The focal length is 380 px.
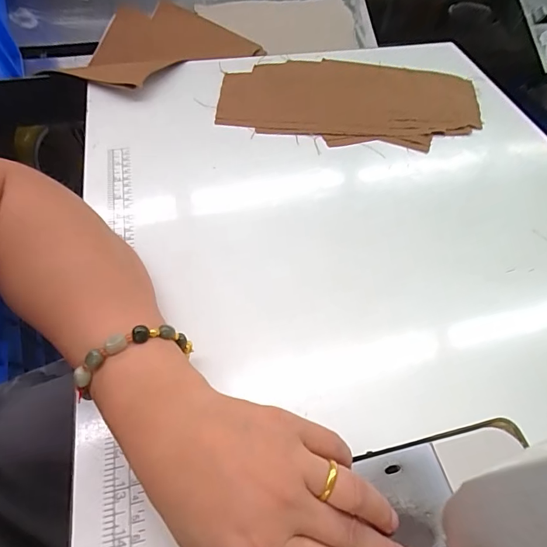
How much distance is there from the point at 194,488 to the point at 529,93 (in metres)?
1.405

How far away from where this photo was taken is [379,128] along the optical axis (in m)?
0.454

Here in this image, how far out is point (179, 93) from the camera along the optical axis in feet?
1.524

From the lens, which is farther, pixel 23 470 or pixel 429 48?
pixel 429 48

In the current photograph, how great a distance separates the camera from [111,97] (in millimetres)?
455

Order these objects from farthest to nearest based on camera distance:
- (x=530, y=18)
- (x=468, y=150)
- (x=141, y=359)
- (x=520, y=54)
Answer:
(x=520, y=54) → (x=530, y=18) → (x=468, y=150) → (x=141, y=359)

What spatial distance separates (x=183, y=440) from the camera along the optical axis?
0.665ft

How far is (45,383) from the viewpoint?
40.6cm

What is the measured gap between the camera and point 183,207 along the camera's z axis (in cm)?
48.4

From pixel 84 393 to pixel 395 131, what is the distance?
1.373ft

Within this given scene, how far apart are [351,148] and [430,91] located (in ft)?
0.514

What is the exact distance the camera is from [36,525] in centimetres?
34.5

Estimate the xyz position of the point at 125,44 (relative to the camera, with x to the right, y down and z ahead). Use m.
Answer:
(-0.257, -0.399, 0.662)

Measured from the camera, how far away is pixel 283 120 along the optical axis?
449mm

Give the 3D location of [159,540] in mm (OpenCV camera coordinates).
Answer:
(-67, 156, 223)

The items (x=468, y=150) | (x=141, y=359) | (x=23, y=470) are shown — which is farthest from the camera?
(x=468, y=150)

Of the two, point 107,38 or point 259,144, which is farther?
point 107,38

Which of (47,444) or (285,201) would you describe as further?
(285,201)

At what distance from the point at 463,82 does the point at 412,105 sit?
4.00 inches

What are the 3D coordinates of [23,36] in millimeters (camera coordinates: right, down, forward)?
(-398, -377, 605)

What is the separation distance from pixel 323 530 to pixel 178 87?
1.553 feet

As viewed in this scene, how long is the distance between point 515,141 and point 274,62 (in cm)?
32.9

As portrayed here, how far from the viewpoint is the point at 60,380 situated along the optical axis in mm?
406
